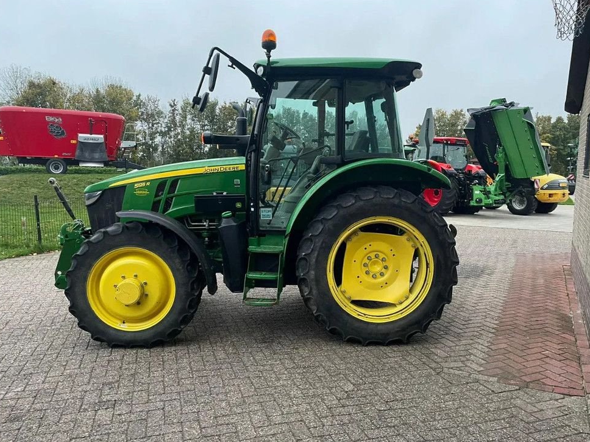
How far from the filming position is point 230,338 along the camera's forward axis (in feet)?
13.6

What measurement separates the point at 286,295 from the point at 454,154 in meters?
13.7

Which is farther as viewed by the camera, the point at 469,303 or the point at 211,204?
the point at 469,303

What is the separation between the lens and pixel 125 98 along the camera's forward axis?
31.8 meters

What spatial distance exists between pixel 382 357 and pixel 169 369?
165 cm

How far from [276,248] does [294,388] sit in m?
1.28

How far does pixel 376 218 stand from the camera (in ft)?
12.8

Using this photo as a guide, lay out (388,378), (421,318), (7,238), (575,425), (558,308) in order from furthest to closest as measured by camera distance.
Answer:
(7,238), (558,308), (421,318), (388,378), (575,425)

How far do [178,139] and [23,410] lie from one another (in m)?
30.2

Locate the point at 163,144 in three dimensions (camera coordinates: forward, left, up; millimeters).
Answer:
(32186, 9074, 5288)

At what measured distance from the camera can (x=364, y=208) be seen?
3864mm

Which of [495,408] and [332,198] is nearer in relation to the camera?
[495,408]

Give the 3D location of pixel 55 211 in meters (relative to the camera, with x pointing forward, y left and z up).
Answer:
(12.47, 6.40, 0.25)

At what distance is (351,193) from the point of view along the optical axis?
3.94 meters

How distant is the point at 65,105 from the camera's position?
30.2m

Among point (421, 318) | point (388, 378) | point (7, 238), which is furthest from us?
point (7, 238)

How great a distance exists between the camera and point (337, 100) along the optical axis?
13.2 feet

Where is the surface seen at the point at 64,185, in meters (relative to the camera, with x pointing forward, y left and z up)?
(19.37, 9.57, 1.46)

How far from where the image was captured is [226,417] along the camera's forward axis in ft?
9.25

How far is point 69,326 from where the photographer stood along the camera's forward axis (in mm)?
4509

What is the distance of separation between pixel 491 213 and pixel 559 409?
1520cm

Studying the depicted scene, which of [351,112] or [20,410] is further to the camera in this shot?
[351,112]

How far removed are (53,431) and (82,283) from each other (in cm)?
142
